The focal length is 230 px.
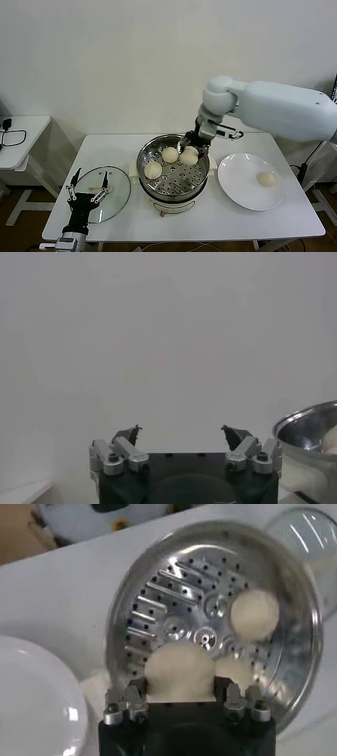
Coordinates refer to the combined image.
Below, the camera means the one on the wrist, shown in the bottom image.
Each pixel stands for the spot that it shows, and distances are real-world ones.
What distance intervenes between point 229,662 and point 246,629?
0.056 meters

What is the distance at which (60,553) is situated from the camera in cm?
44.0

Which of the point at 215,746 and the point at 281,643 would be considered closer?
the point at 215,746

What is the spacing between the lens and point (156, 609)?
0.335 m

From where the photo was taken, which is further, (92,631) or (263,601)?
(92,631)

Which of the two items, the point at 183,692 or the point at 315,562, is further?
the point at 315,562

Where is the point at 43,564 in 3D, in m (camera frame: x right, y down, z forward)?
(-0.237, -0.124, 0.434)

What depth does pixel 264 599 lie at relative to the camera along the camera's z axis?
33.1 centimetres

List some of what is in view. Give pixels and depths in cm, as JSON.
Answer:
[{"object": "steamer tray", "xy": [166, 606], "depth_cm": 33.8}]

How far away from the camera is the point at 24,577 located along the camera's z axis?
428 mm

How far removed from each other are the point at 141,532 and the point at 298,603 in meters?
0.328

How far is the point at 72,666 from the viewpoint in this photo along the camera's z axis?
454mm

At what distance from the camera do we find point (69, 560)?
0.444 metres

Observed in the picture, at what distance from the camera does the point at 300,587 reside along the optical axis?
0.311 metres

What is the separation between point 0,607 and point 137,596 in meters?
0.282

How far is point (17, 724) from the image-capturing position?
434 millimetres

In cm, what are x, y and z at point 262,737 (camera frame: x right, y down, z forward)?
(5.7, 6.5, 13.4)

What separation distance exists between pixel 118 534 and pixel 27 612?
0.231 m
